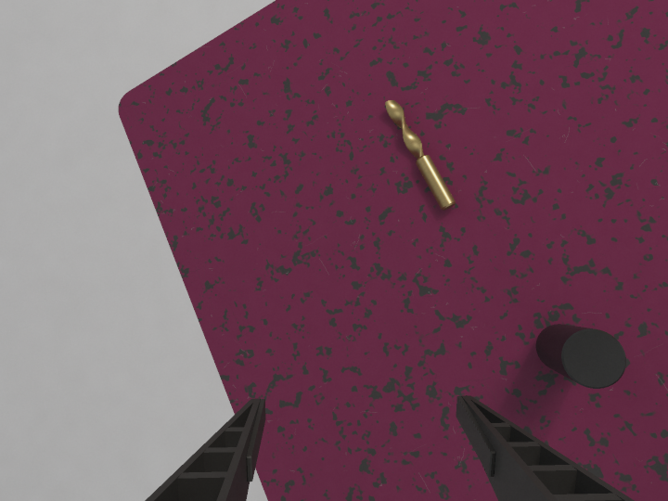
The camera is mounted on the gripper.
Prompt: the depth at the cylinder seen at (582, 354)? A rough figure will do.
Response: roughly 24 cm

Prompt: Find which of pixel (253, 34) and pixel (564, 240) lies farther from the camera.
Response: pixel (253, 34)

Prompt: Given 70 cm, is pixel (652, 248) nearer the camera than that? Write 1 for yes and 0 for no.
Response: 1

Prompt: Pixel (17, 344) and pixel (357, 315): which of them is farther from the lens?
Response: pixel (17, 344)

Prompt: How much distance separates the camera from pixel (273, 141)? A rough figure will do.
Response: roughly 37 cm

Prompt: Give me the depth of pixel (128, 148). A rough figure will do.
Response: roughly 40 cm

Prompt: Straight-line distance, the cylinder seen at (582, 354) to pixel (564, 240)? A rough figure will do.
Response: roughly 10 cm

